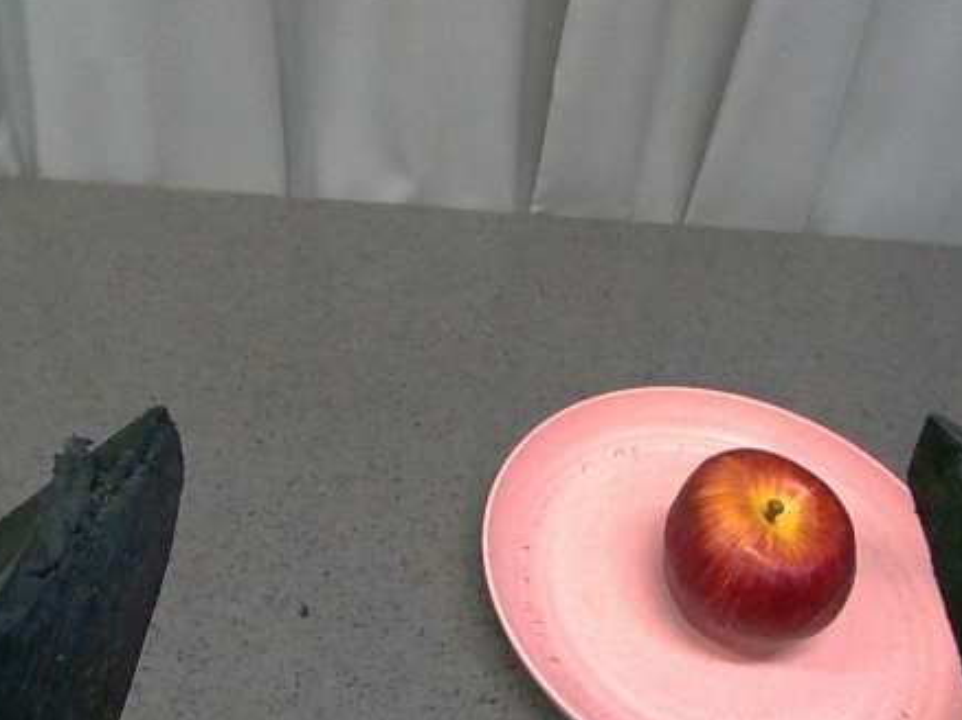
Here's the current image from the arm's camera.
[request] For the apple at 758,532, give the up-or-down offset from the gripper's boresight in the wrist image. [centimeters]
[reply] 20.2 centimeters down.
[request] After a 20 centimeters push forward along its pointing axis, is the end effector still shy of the plate at 862,712? (Y/N)
[reply] N
[request] Estimate the left/right move needed to align the gripper with the plate at 862,712. [centimeters]
[reply] About 16.0 centimeters to the right.
[request] what is distance of the apple at 758,532 to the camera
[centimeters]
[reply] Around 35.9 centimeters.
